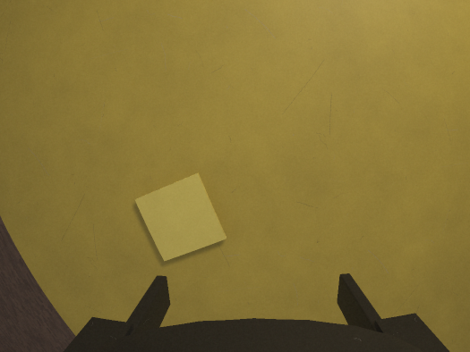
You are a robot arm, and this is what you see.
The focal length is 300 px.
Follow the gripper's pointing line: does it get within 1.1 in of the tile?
No
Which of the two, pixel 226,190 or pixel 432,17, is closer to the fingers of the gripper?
Pixel 226,190
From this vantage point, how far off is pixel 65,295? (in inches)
About 8.5 in
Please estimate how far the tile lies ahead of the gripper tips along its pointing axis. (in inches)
About 3.6 in
